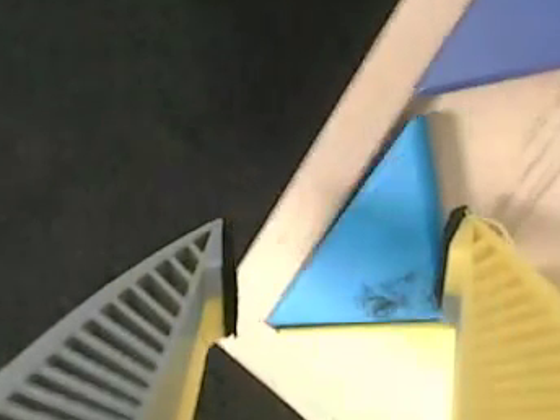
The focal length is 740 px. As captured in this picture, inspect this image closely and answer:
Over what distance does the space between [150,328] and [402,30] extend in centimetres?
6.5

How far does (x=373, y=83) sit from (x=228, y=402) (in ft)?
0.243

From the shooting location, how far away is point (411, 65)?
0.126m

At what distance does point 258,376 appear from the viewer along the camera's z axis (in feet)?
0.512

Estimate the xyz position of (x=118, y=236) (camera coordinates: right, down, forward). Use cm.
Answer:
(-3.5, 0.6, 16.3)

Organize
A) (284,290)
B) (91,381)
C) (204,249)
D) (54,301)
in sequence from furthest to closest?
(54,301) > (284,290) > (204,249) > (91,381)

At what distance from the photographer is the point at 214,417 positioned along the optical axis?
0.531 ft

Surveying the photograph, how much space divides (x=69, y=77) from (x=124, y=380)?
0.086m

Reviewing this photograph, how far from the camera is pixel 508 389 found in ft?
0.306

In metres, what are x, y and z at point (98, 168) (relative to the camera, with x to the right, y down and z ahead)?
(-0.040, -0.009, 0.161)

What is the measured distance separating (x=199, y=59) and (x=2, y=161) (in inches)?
2.28

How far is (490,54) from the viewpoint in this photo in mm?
121

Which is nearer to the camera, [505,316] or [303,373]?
[505,316]

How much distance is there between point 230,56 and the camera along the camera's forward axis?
0.143 m

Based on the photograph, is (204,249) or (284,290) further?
(284,290)

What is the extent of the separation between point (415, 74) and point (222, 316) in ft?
0.171

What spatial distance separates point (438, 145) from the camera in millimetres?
129

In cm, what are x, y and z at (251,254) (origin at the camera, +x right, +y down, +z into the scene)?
(-0.6, 0.9, 14.5)

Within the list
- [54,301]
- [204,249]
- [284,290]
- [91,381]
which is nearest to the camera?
[91,381]

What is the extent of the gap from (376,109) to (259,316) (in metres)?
0.046

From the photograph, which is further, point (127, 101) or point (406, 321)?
point (127, 101)

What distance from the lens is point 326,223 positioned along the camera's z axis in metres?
0.137

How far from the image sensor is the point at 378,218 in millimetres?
132
